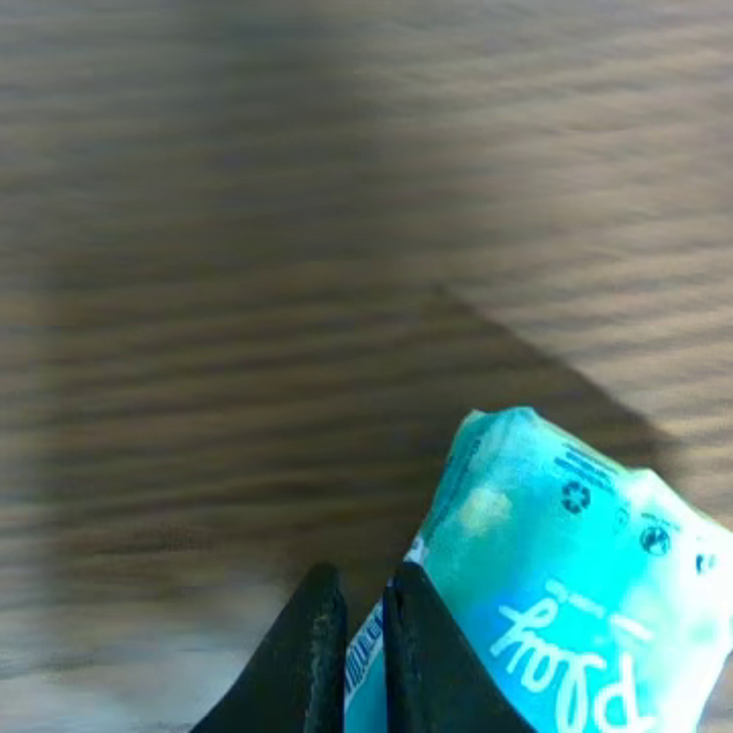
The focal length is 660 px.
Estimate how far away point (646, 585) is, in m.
0.092
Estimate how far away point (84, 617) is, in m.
0.116
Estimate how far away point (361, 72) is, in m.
0.129
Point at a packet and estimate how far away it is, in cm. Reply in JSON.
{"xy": [601, 587], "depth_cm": 9.1}
